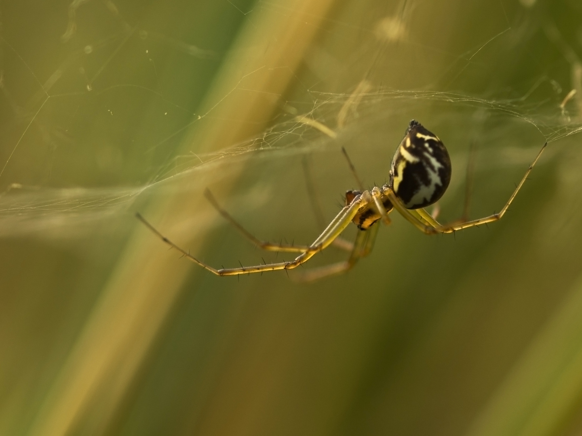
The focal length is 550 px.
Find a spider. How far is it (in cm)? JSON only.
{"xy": [372, 206], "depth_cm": 2.5}
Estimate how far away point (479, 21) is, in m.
0.024
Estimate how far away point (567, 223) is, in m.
0.029
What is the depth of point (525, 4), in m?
0.024
